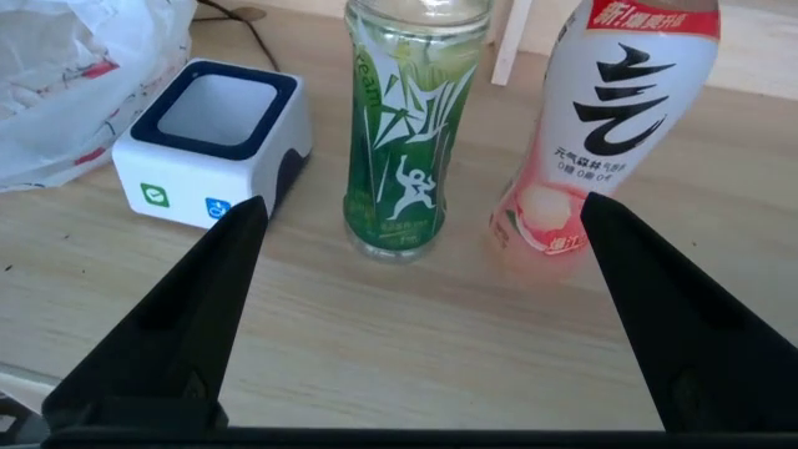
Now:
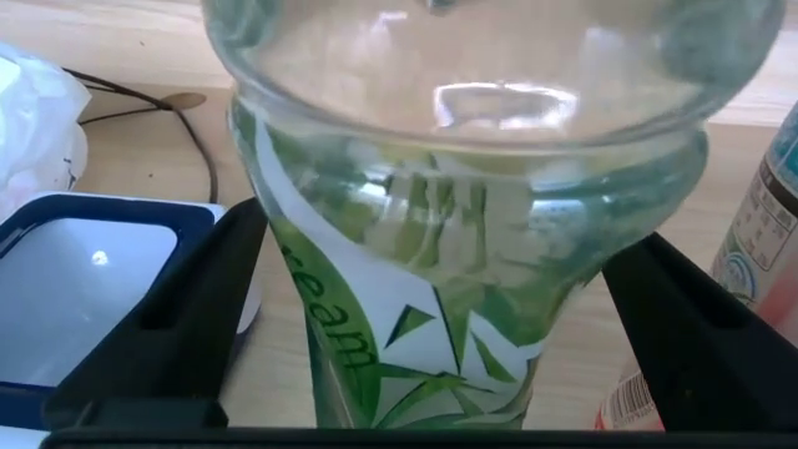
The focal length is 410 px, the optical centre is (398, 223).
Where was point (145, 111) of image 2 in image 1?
[221, 19]
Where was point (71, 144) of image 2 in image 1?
[186, 36]
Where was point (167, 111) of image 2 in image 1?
[238, 21]
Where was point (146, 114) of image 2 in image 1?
[222, 21]
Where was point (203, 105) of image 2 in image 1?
[265, 18]
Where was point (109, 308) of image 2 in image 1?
[244, 119]
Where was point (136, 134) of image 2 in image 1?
[217, 35]
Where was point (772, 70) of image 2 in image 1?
hidden
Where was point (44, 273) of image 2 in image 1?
[207, 100]
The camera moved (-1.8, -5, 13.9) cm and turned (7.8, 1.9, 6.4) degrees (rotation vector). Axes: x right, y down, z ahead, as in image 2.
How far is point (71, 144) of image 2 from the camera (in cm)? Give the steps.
Match in image 1: (186, 36)
Lens distortion: small
With the camera's turn undone = (186, 36) rotated by (-7.8, -1.9, -6.4) degrees = (163, 121)
Parallax in x = 163 - 71 = 92 px
Pixels from centre = 163 - 398 = -235 px
Depth = (focal length × move right - pixels from centre × move ahead) / parallax = (410 × (-1.8) - (-235) × 13.9) / 92 = (-738 - (-3266.5)) / 92 = 2528.5 / 92 = 27.5 cm
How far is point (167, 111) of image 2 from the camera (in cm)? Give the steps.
Match in image 1: (238, 21)
Lens distortion: small
With the camera's turn undone = (238, 21) rotated by (-7.8, -1.9, -6.4) degrees = (213, 103)
Parallax in x = 213 - 167 = 46 px
Pixels from centre = 213 - 398 = -185 px
Depth = (focal length × move right - pixels from centre × move ahead) / parallax = (410 × (-1.8) - (-185) × 13.9) / 46 = (-738 - (-2571.5)) / 46 = 1833.5 / 46 = 39.9 cm
